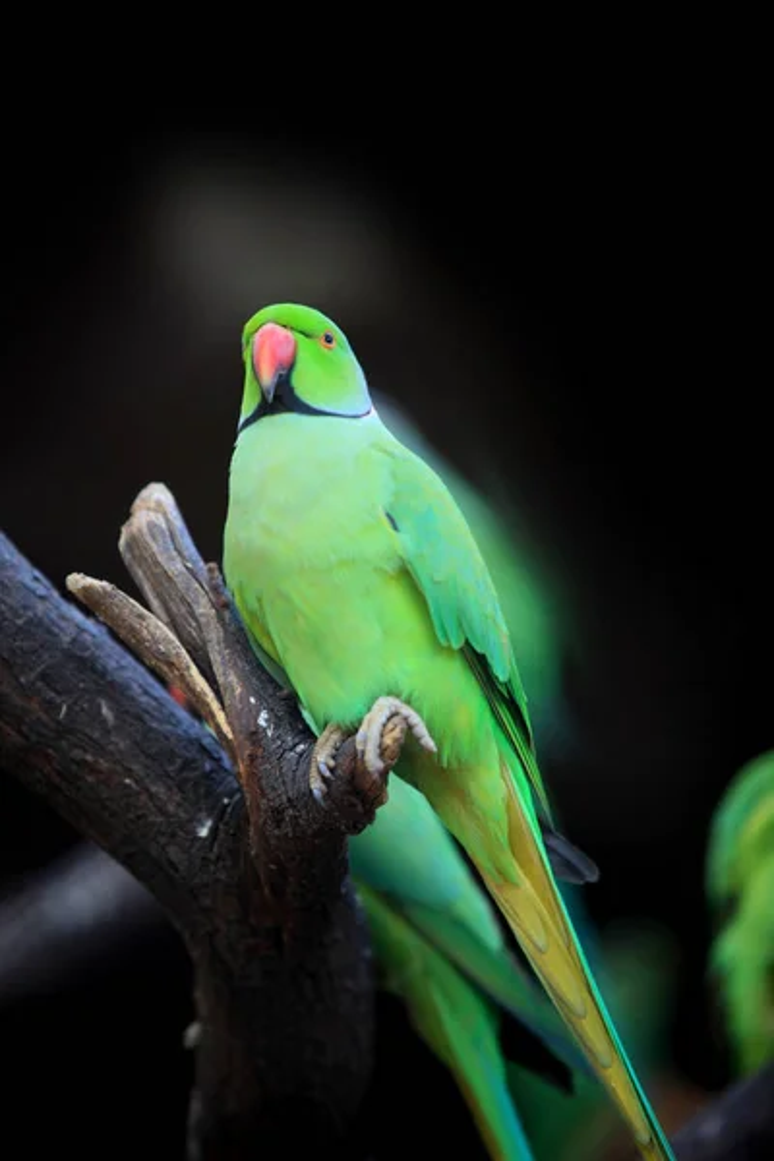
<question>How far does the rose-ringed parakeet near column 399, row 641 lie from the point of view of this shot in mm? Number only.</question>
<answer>639</answer>
